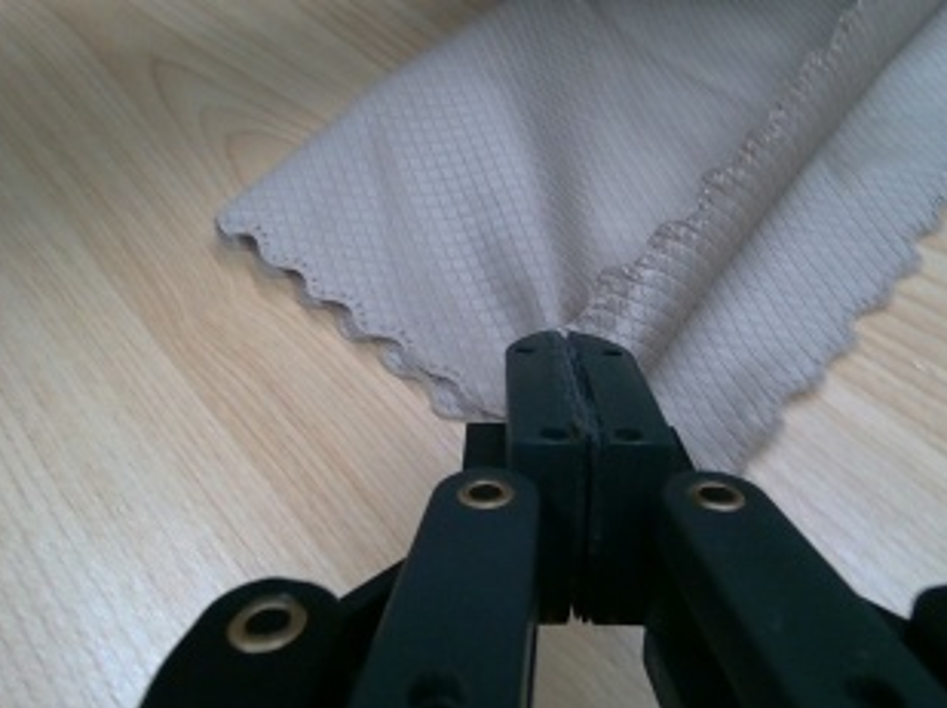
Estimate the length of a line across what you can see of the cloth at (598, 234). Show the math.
Real size ≈ 15.6 cm
Edge pixels: (225, 234), (920, 234)
Size in the image = 920 − 225 = 695 px
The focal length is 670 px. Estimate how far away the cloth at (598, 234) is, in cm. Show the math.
Depth = focal length × real size ÷ size in the image = 670 × 15.6 ÷ 695 = 15.0 cm
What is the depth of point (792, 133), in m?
0.155
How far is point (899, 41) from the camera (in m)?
0.179
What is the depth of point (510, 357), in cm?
10.0
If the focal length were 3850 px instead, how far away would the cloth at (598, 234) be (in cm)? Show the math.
Depth = focal length × real size ÷ size in the image = 3850 × 15.6 ÷ 695 = 86.4 cm
